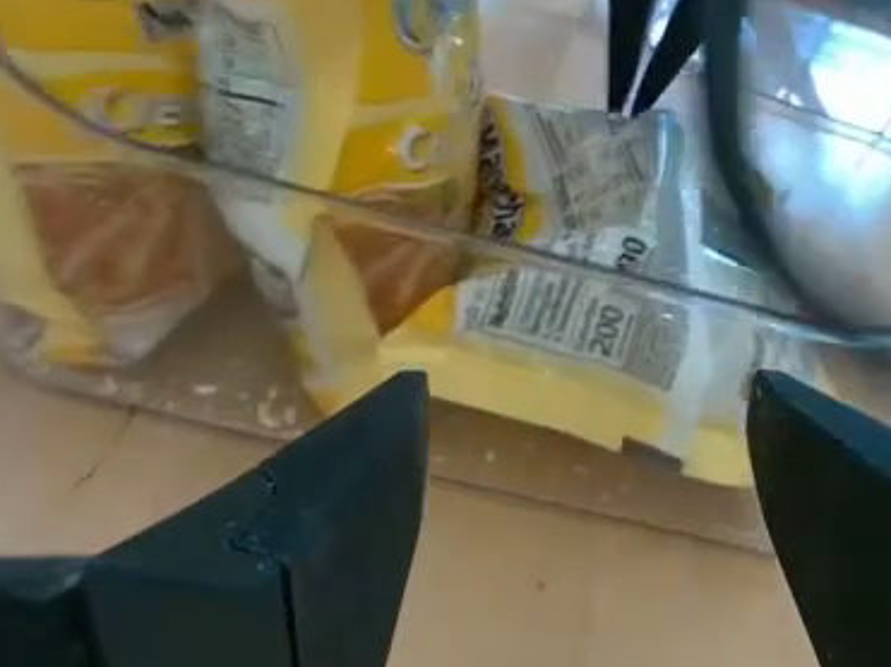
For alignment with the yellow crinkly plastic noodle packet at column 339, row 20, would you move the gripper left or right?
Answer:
left
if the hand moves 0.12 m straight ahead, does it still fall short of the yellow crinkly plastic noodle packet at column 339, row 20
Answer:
no
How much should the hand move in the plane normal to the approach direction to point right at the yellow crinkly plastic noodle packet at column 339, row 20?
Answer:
left 0.042 m; up 0.049 m
